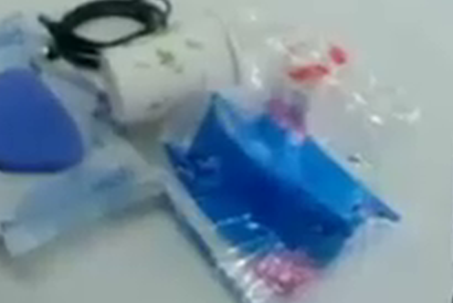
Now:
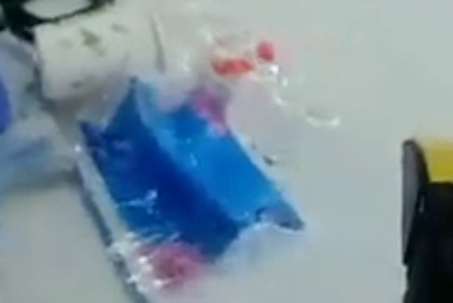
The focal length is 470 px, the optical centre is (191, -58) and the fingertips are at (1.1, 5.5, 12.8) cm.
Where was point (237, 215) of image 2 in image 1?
[342, 215]
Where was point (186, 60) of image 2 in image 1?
[256, 73]
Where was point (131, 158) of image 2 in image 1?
[219, 175]
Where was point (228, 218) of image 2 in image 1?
[338, 218]
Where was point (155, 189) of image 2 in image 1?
[249, 203]
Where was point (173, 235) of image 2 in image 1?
[277, 245]
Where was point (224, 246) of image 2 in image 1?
[336, 247]
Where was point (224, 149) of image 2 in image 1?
[308, 155]
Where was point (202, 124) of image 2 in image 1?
[283, 134]
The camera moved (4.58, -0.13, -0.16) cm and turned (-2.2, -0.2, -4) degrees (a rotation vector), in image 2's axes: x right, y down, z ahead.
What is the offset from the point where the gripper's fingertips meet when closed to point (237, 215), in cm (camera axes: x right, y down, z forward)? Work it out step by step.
In image 1: (342, 215)
Lens distortion: too large to triangulate
Depth by eye ≈ 19.9 cm
Right of the camera ≈ 2.2 cm
Down from the camera ≈ 13.2 cm
From the fingertips = (right, down, depth) - fingertips = (2.2, 13.2, 19.9) - (1.1, 5.5, 12.8) = (1.1, 7.7, 7.1) cm
Between the fingers? no
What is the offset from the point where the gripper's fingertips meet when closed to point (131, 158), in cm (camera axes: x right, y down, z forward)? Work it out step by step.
In image 1: (219, 175)
Lens distortion: too large to triangulate
Depth by eye ≈ 26.5 cm
Right of the camera ≈ -3.7 cm
Down from the camera ≈ 13.2 cm
From the fingertips = (right, down, depth) - fingertips = (-3.7, 13.2, 26.5) - (1.1, 5.5, 12.8) = (-4.8, 7.7, 13.7) cm
Between the fingers? no
